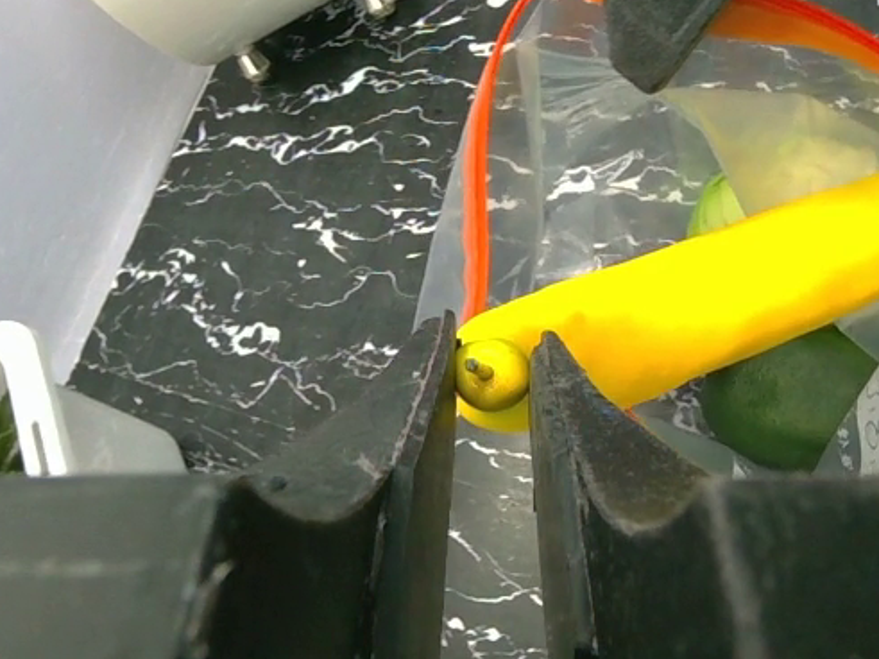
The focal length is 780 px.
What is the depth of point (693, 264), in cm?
18.9
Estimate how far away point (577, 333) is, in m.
0.17
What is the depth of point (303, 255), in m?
0.56
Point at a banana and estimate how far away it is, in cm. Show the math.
Position in the image: (693, 307)
Endpoints: (712, 232), (755, 354)
Span in the image = sqrt((755 - 712)^2 + (354 - 232)^2) = 129 px
Real span: about 3.2 cm
Depth = focal length * real span / span in the image = 780 * 3.2 / 129 = 19.3 cm
